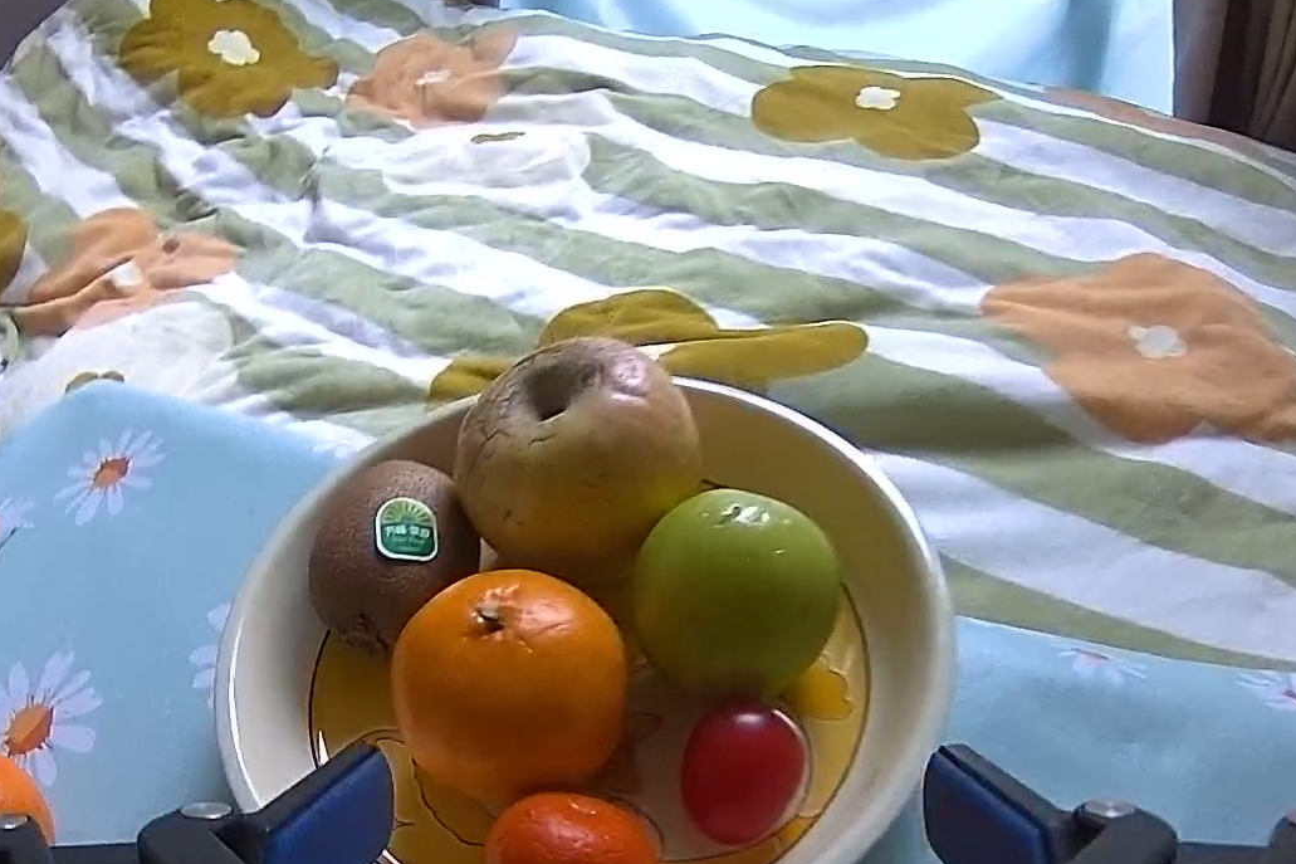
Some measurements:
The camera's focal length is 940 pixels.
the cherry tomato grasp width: 1.2 in
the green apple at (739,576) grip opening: 2.0 in
